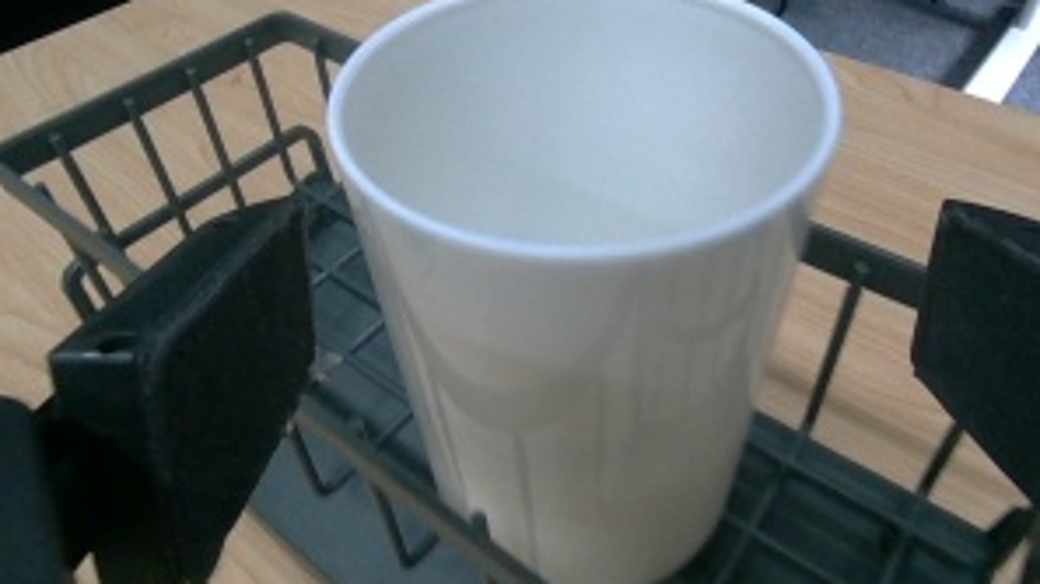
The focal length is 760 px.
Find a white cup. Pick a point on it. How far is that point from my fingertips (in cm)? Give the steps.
Where the fingertips would meet: pixel (598, 250), depth ≈ 11.2 cm
White cup: pixel (583, 117), depth ≈ 14.9 cm
Ahead = object depth - fingertip depth = 14.9 - 11.2 = 3.7 cm
Right of the fingertips ≈ 0.0 cm
Down from the fingertips ≈ -2.4 cm
Straight-line distance = sqrt(ahead^2 + right^2 + down^2) = sqrt(3.7^2 + 0.0^2 + (-2.4)^2) = 4.4 cm
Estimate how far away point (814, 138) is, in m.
0.11
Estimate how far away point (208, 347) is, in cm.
6.8
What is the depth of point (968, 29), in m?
1.62
